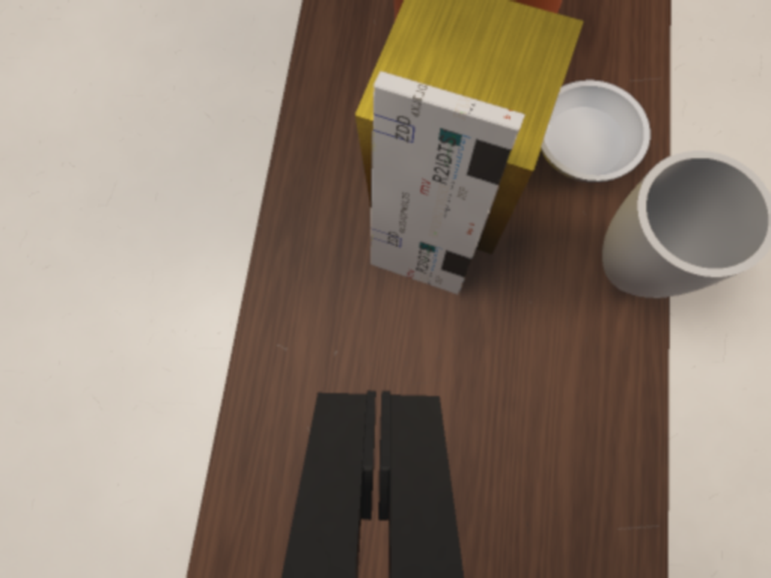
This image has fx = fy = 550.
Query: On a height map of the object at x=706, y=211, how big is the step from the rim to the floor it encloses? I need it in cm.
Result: 7
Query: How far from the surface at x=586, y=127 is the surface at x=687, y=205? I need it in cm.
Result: 8
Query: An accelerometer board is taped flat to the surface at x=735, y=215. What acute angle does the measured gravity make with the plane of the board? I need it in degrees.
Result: 2
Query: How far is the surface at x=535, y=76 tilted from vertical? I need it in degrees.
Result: 90
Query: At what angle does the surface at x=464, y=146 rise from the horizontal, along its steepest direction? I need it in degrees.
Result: 78
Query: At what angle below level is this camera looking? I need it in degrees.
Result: 75
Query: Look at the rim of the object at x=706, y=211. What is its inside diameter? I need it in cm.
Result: 5
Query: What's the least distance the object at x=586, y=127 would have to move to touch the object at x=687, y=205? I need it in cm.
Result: 2
